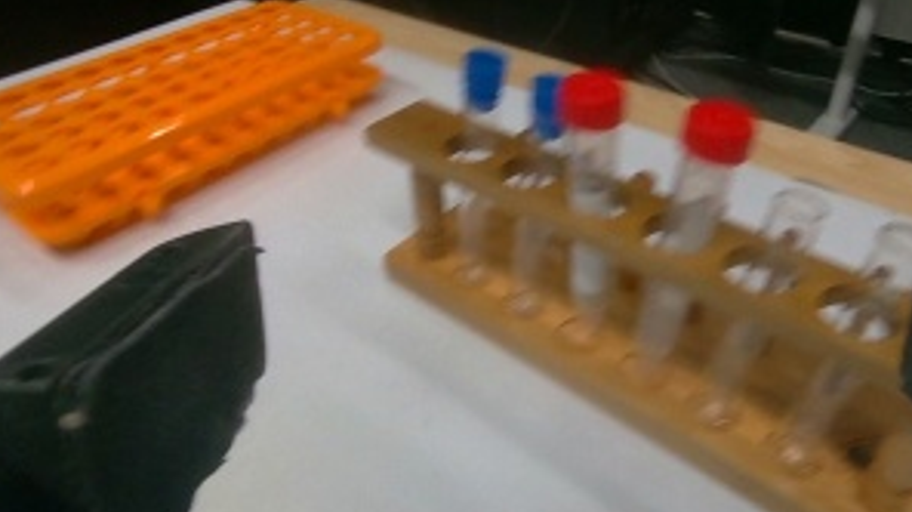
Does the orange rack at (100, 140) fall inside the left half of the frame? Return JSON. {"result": "yes"}
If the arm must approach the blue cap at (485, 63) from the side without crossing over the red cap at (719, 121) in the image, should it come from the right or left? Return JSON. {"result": "left"}
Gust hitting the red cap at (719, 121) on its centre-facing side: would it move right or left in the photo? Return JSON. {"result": "right"}
